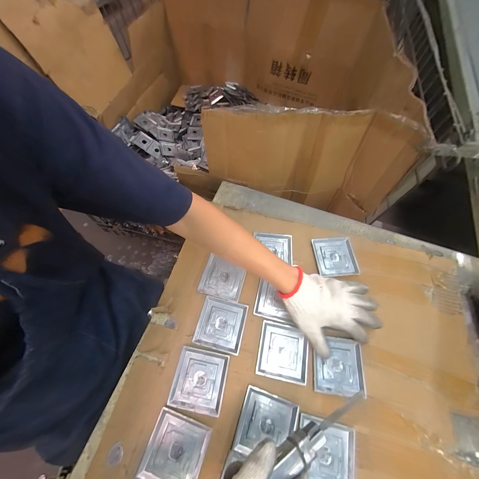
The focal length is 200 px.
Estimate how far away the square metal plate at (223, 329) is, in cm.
39.8
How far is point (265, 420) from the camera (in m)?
0.329
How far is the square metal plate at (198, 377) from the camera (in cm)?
35.6
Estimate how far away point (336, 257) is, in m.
0.460
